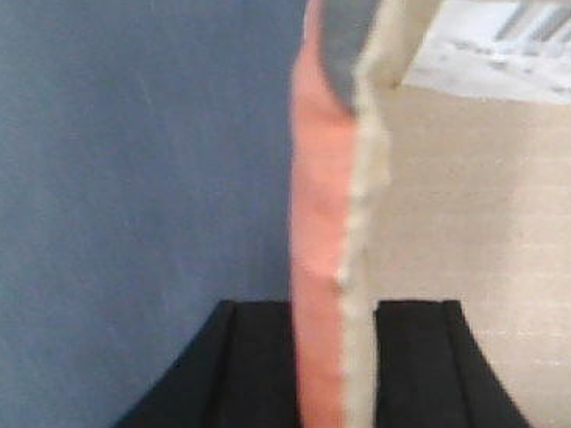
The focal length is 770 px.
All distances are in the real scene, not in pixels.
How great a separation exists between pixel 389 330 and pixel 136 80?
301mm

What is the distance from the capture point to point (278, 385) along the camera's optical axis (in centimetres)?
8.8

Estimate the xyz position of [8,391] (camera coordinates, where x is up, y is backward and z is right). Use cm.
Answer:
(-7.9, -36.7, -12.4)

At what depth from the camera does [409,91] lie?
24.9 centimetres

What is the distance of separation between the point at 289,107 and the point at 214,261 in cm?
7.9

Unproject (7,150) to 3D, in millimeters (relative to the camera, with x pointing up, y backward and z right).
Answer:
(31, -377, -133)

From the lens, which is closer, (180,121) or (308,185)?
(308,185)

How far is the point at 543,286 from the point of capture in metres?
0.265

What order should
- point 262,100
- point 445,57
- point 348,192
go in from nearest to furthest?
point 348,192
point 445,57
point 262,100

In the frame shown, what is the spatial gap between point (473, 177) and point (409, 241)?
0.031m

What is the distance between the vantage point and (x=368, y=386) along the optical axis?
8.0cm

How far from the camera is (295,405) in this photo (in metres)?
0.085

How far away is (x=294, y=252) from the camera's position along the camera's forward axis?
8.3 centimetres

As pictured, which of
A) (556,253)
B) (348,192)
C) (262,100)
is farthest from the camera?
(262,100)

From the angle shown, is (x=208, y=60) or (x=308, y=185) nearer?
(x=308, y=185)

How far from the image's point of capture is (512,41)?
0.344 feet

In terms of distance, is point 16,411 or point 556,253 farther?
point 16,411

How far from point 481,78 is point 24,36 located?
28.7 centimetres

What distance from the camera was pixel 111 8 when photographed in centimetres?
37.4

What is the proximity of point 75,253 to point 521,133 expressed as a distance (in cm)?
21.3

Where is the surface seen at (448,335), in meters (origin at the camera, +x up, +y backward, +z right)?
(-0.014, -0.092, 0.019)

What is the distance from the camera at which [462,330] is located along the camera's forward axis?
0.094 meters

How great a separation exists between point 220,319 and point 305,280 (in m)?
0.022
